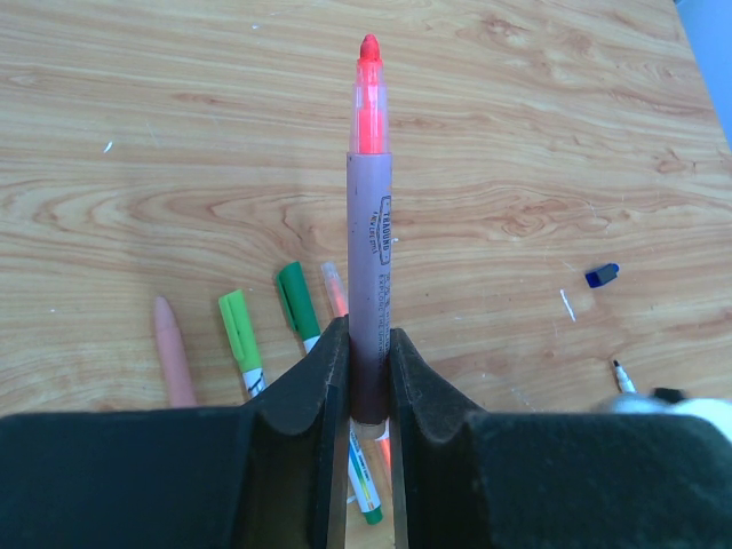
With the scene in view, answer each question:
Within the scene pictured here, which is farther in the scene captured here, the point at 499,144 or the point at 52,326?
the point at 499,144

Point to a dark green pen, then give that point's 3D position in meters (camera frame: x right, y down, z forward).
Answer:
(297, 300), at (-0.040, 0.012, 0.238)

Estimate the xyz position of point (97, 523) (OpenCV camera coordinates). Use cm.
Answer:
(-1.8, 1.6, 2.9)

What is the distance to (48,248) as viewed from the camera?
20.1 centimetres

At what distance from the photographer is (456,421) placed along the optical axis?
0.073 meters

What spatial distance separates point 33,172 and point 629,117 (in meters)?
0.518

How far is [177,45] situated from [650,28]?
1.878 ft

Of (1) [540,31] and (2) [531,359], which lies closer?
(2) [531,359]

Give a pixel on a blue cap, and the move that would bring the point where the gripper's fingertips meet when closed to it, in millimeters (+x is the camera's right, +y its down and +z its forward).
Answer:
[602, 275], offset (185, -21, 207)

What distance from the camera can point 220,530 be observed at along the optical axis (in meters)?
0.037

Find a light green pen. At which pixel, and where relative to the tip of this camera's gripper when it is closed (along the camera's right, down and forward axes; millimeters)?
(243, 337), offset (-63, 11, 69)

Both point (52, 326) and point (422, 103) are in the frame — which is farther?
point (422, 103)

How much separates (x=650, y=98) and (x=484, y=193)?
314 millimetres

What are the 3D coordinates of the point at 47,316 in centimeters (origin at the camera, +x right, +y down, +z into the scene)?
(-14.3, 1.7, 19.4)

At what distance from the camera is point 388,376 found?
0.403 feet

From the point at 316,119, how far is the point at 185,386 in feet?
0.588

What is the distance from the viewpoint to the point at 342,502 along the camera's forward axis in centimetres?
11.0

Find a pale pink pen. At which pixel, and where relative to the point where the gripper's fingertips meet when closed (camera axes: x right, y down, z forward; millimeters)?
(174, 349), offset (-92, 14, 57)

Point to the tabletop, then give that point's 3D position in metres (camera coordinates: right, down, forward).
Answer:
(549, 137), at (0.156, -0.125, 0.393)

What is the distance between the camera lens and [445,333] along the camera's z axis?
286mm

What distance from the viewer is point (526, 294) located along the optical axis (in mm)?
329

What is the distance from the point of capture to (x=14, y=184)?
20.2 centimetres
